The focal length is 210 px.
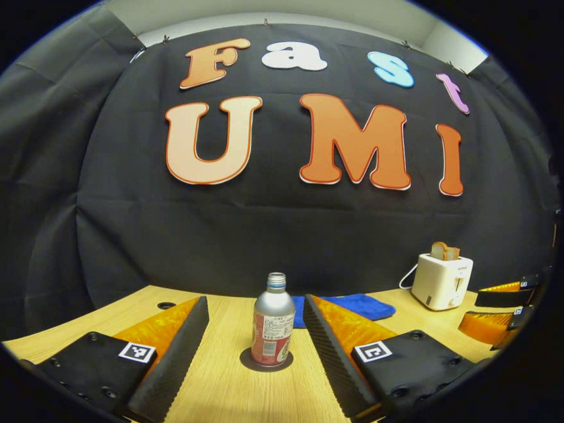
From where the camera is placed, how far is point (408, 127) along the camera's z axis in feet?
1.843

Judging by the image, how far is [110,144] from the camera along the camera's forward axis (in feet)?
1.568

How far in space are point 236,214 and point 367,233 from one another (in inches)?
14.97

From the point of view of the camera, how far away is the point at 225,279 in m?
0.546

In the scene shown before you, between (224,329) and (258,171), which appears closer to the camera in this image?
(224,329)

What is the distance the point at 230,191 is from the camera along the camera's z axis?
52.9cm

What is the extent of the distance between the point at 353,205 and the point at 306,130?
0.891 feet

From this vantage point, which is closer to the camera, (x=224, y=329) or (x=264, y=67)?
(x=224, y=329)

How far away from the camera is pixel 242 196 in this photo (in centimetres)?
53.1

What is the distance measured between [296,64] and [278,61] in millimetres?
66

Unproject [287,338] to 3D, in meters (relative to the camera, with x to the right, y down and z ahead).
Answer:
(0.015, 0.211, 0.248)

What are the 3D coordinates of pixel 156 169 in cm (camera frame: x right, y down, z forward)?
(-37.1, -14.6, 52.0)

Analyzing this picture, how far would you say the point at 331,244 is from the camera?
1.825ft

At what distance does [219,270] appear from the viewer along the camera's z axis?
542 millimetres

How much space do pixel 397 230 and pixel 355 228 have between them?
15.8 cm

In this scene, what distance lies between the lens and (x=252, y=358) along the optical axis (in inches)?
10.37
